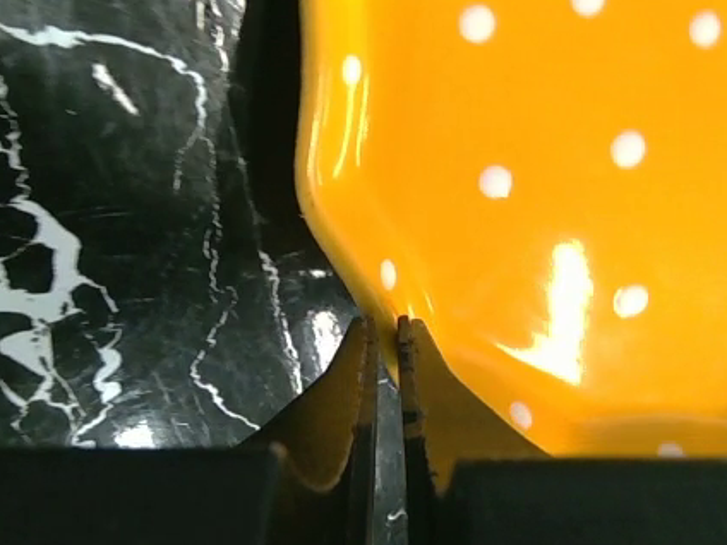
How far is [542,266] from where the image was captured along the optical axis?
0.158 m

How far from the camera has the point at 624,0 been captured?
0.139m

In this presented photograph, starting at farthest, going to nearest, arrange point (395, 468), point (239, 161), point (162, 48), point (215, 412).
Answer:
point (395, 468) > point (215, 412) > point (239, 161) > point (162, 48)

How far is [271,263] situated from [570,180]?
74 millimetres

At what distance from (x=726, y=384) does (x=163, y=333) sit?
5.59 inches

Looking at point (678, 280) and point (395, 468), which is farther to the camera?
point (395, 468)

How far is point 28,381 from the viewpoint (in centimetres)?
13.9

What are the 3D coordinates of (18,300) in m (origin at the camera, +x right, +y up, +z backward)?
(-0.066, -0.005, -0.132)

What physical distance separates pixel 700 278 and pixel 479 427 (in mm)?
107

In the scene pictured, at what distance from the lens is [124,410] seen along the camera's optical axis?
0.156 metres

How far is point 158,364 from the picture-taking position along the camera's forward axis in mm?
157

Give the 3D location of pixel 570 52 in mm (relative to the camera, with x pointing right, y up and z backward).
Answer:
(46, 49, -143)

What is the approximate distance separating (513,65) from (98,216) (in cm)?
9.2

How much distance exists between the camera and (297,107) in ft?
0.503

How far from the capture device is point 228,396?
0.174 metres

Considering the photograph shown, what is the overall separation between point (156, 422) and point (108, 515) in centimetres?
13.7

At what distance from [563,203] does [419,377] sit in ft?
0.235

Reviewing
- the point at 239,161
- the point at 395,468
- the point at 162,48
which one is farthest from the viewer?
the point at 395,468

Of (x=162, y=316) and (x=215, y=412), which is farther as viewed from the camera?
(x=215, y=412)

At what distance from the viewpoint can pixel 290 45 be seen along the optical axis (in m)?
0.146

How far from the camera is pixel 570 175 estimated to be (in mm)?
152

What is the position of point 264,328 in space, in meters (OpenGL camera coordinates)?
(-0.025, -0.014, -0.173)
